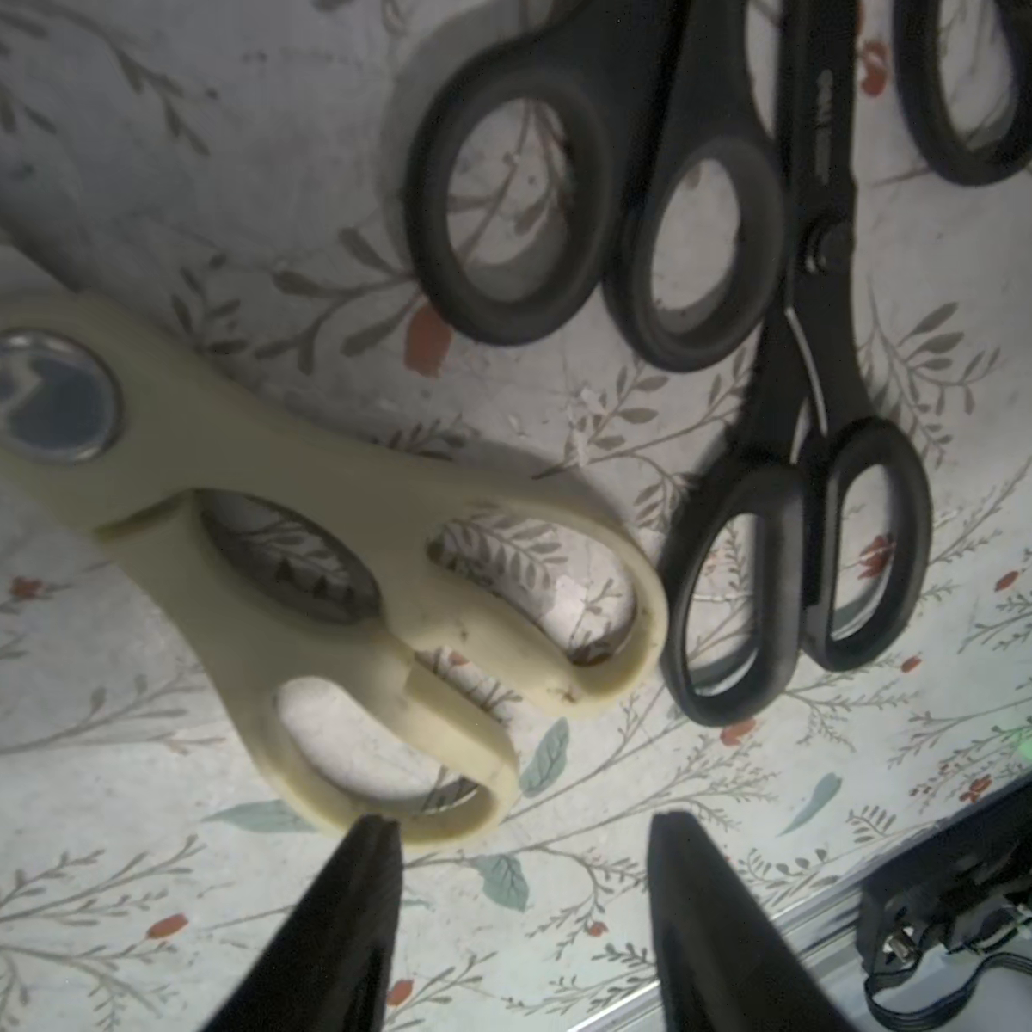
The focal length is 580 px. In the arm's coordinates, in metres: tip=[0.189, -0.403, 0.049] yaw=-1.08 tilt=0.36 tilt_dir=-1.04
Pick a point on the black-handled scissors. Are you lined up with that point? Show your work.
Black-handled scissors: pixel (635, 70)
Spot straight below the gripper: (473, 724)
Gap right in the image ≈ 0.029 m
Gap up in the image ≈ 0.103 m
Image right, in the arm's axes = (cos(yaw), sin(yaw)) = (cos(-1.08), sin(-1.08)) = (0.471, -0.882)
Image up, in the arm's axes = (-sin(yaw), cos(yaw)) = (0.882, 0.471)
Move = gap right · image right + gap up · image up = 0.029 · (0.471, -0.882) + 0.103 · (0.882, 0.471) = (0.105, 0.023) m
Goal = tip + move = (0.189, -0.403) + (0.105, 0.023) = (0.294, -0.380) m
Distance to move = √(0.105² + 0.023²) = 0.107 m
Lined up (within 0.02 m)? 0.107 ≥ 0.02, so no
